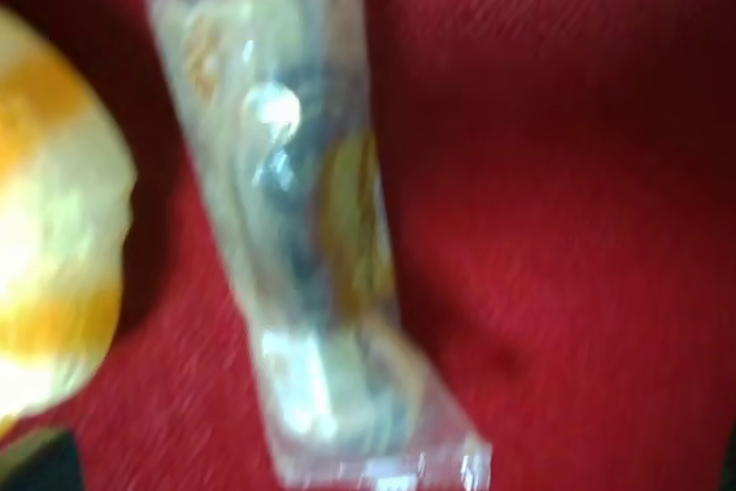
State whether the packet at <30, 255> appears left or right of the gripper.
Answer:
left
in gripper-cam coordinates, is the packet at <30, 255> an up move or a down move?
Answer:
up
Along the line the hand is pointing, how far ahead of the fingertips does the packet at <30, 255> lie? Give it in centimeters. Digits only.
Answer:
3.9
